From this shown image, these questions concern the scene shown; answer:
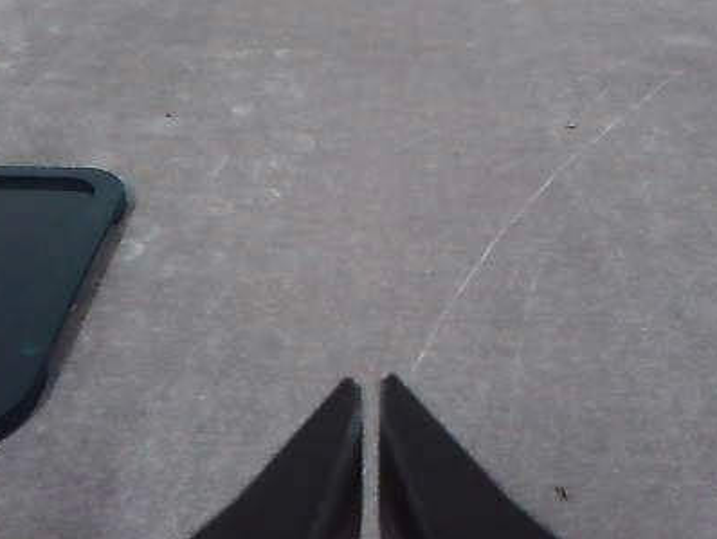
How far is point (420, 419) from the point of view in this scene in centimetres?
10.7

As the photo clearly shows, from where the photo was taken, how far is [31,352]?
29.0cm

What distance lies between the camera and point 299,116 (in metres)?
0.450

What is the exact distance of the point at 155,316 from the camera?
314 mm

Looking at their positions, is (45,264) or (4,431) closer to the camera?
(4,431)

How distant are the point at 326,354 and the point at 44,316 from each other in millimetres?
106

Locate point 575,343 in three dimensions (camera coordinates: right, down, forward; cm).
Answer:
(8.2, 2.8, 31.1)

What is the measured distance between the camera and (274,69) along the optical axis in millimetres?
500

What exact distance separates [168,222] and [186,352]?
8.6 centimetres

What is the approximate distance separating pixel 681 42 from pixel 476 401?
0.391 m

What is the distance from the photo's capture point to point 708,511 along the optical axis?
25.3cm

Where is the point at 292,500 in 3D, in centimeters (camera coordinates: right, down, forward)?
(-0.7, 2.4, 8.8)

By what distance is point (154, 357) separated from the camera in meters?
0.296

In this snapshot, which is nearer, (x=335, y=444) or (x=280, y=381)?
(x=335, y=444)

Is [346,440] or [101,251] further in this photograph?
[101,251]

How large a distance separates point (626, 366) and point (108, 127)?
288 mm

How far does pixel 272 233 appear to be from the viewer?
0.359 meters

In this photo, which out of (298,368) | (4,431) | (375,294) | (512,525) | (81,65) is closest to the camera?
(512,525)

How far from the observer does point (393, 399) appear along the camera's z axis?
113 mm

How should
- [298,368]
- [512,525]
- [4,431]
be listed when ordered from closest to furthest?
[512,525] < [4,431] < [298,368]

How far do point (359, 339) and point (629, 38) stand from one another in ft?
1.221

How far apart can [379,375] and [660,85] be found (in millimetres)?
317

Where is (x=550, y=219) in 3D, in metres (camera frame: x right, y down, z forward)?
(0.090, -0.024, 0.377)
